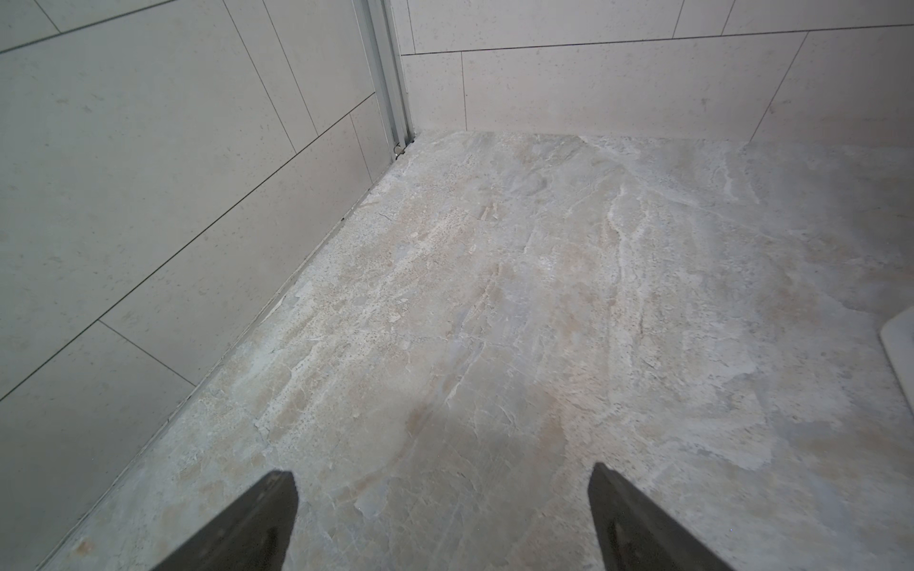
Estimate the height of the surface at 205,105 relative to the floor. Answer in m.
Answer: ~0.110 m
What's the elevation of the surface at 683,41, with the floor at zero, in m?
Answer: ~0.065 m
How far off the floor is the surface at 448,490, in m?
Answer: ~0.000 m
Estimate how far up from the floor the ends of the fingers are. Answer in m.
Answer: ~0.068 m
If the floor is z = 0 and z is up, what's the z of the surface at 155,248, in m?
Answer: ~0.055 m
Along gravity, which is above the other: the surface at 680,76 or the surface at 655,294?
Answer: The surface at 680,76
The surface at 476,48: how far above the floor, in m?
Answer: ~0.070 m
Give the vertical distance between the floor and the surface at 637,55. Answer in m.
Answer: ~0.056 m
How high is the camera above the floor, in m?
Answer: ~0.172 m
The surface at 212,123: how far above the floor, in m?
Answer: ~0.099 m
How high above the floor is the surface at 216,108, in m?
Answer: ~0.106 m
